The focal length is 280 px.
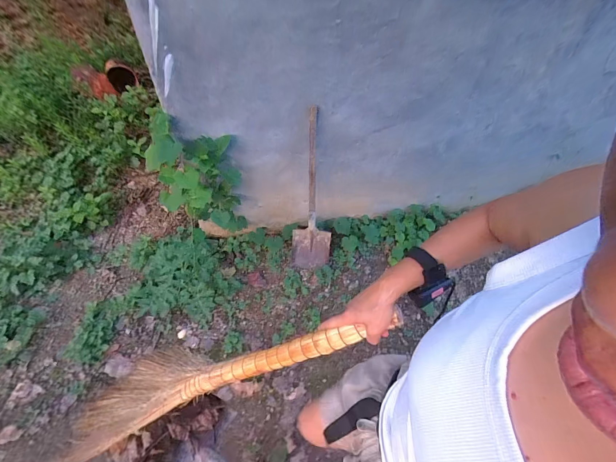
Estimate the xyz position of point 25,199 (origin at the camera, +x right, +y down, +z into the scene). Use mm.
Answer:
(-2083, -229, 2060)

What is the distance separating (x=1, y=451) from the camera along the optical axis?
44.85 inches

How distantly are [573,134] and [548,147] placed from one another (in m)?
0.12

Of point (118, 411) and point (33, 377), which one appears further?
point (33, 377)

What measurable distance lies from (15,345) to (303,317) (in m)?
1.43

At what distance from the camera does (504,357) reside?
0.20m

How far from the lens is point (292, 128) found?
1329 millimetres

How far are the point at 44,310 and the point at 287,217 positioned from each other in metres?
1.42

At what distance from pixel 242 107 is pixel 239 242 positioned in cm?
82.0

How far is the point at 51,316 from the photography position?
1495 mm

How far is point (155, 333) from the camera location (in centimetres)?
146.5

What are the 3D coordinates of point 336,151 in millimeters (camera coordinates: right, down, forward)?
(142, -394, 1387)

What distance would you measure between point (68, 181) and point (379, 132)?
2293mm

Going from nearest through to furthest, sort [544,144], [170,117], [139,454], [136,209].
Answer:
[139,454]
[170,117]
[544,144]
[136,209]

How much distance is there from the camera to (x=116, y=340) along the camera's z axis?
4.650 feet

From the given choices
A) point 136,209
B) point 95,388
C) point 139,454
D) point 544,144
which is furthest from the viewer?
point 136,209

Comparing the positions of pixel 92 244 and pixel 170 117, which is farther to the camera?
pixel 92 244

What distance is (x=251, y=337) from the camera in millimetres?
1451

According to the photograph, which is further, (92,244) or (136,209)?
(136,209)

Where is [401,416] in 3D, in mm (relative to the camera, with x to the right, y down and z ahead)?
(122, 243, 366)

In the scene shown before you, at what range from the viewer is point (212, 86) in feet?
3.47

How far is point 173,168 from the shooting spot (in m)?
1.21

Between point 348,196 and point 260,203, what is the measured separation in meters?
0.52
